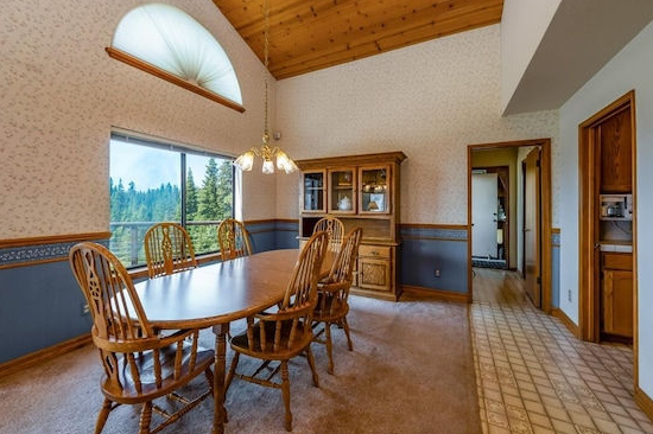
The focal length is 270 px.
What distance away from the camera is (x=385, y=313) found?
310cm

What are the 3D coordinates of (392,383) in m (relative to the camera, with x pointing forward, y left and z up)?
(1.89, -0.44, -1.13)

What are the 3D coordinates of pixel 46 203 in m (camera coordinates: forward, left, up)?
(2.07, 2.21, 0.11)

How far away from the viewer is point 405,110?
374cm

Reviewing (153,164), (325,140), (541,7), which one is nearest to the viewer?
(541,7)

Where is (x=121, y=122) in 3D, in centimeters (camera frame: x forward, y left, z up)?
(249, 195, 90)

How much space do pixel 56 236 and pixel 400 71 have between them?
418 cm

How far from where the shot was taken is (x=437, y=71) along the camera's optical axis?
3.55m

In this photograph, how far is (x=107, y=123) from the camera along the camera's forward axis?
240 centimetres

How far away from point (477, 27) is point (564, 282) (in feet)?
10.1

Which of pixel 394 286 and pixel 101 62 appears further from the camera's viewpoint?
pixel 394 286

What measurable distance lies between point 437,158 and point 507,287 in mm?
2225

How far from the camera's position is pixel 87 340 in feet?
7.61

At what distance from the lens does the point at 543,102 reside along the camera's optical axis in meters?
2.88

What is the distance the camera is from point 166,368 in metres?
1.33

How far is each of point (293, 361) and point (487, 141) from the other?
128 inches

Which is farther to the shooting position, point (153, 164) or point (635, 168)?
point (153, 164)

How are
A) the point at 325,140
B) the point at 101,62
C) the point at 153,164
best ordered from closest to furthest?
the point at 101,62, the point at 153,164, the point at 325,140

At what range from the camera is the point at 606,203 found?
253 cm

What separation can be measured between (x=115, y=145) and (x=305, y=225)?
2495mm

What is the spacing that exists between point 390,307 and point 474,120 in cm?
252

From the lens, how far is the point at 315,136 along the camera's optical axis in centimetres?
434

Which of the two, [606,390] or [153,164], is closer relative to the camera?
[606,390]
